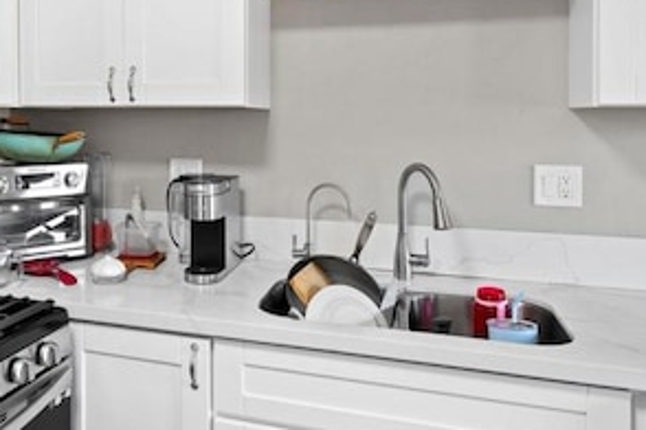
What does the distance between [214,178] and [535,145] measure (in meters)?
0.96

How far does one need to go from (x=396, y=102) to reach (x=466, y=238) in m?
0.47

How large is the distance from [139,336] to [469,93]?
3.96 feet

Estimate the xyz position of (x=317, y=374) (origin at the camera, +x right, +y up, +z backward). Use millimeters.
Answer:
(-25, -362, -1558)

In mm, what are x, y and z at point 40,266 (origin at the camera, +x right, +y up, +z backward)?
(-872, -161, -1893)

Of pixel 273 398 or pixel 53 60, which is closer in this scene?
pixel 273 398

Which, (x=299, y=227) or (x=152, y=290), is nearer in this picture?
(x=152, y=290)

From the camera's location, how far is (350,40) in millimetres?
2080

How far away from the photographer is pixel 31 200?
1948 millimetres

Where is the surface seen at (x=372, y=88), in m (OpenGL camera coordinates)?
(0.15, 0.41, -2.09)

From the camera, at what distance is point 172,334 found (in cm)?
162

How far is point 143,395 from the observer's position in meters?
1.66

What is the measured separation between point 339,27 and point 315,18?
87 mm

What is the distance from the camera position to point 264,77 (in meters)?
2.08

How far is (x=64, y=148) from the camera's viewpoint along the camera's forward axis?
2045mm

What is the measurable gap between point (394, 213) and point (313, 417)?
75cm

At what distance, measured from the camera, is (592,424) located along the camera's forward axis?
4.75ft

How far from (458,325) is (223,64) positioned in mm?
1006

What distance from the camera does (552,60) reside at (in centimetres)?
198

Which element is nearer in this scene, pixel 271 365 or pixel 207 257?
pixel 271 365

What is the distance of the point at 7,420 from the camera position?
140 cm
